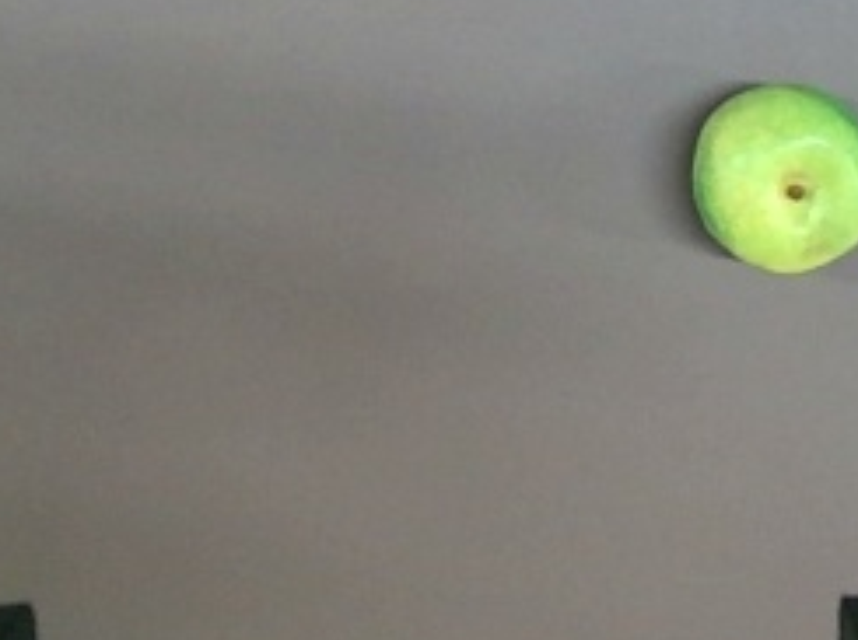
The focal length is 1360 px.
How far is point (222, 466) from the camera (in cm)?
66.4
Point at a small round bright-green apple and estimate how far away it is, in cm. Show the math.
Pixel: (782, 159)
Endpoints: (787, 85), (787, 271)
Size in the image = 271 - 85 = 186 px
Actual size: about 7.9 cm
Distance from the camera = focal length * actual size / size in the image = 1360 * 7.9 / 186 = 57.8 cm
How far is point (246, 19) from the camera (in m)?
0.632
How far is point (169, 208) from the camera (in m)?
0.646
